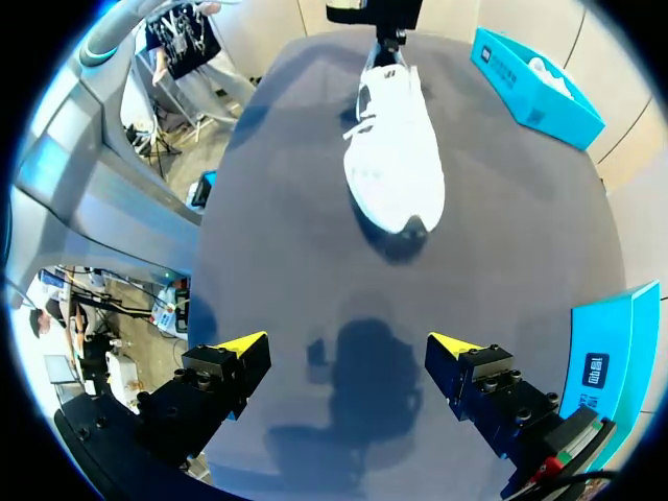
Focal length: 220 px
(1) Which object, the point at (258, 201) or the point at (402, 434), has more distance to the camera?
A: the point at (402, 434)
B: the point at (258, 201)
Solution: B: the point at (258, 201)
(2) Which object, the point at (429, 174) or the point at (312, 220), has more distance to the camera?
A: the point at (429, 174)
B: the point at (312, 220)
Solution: B: the point at (312, 220)
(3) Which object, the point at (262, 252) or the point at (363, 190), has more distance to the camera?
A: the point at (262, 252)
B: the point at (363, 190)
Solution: A: the point at (262, 252)
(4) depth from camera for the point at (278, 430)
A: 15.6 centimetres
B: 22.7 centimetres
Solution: B: 22.7 centimetres
